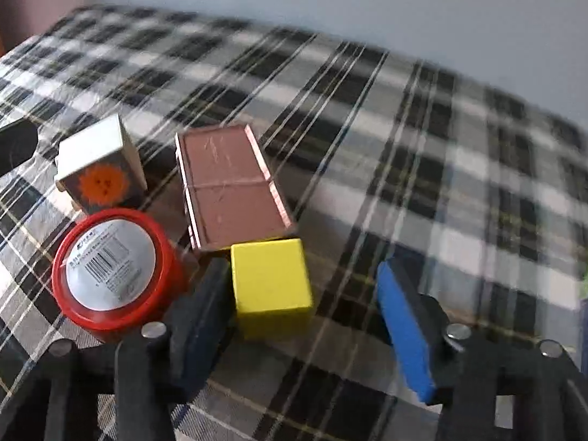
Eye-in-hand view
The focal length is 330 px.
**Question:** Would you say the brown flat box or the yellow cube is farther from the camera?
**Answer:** The brown flat box.

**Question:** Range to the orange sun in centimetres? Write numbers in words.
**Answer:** Thirteen centimetres.

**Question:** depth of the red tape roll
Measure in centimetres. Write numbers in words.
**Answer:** Ten centimetres.

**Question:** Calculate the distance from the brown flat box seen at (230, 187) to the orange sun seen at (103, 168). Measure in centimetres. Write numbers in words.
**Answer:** Six centimetres.

